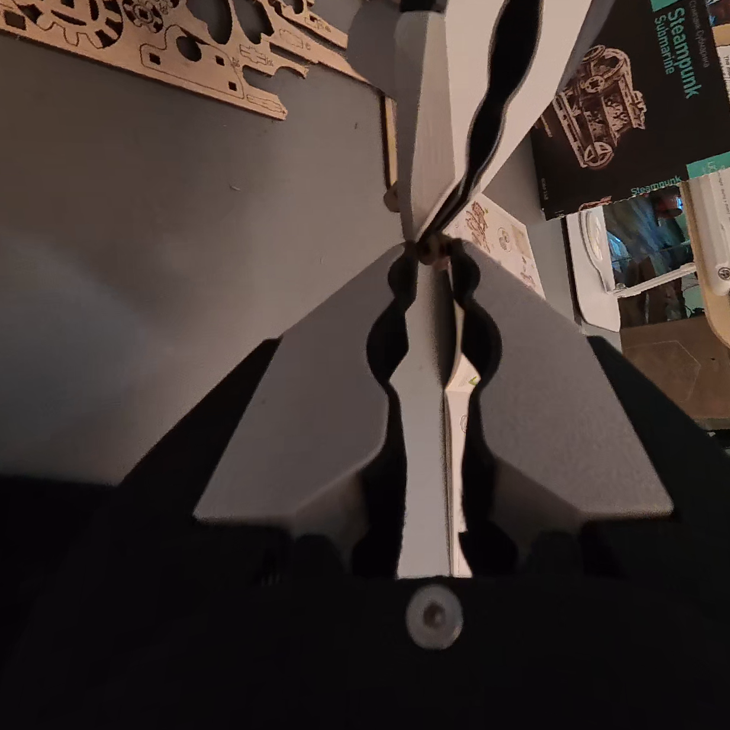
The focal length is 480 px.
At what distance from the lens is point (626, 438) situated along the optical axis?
0.234 ft

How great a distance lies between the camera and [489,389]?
0.269 feet

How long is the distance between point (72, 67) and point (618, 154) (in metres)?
0.398

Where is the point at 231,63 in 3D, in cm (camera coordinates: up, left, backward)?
(12.2, 5.2, -18.4)

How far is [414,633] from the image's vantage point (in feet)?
0.182

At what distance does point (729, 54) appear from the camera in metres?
0.375

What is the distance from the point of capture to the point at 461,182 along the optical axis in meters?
0.132

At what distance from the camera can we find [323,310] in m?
0.105

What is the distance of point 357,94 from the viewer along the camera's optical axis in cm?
24.2

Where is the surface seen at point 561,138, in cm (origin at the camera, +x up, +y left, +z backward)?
(22.0, -19.2, -40.7)

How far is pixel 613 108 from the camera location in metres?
0.371

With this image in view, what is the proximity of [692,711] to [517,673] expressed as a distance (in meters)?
0.016

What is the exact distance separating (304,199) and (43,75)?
0.095 m

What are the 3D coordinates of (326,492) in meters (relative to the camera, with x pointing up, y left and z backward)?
(-0.017, 0.004, -0.072)

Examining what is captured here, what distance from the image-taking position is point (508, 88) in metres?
0.129
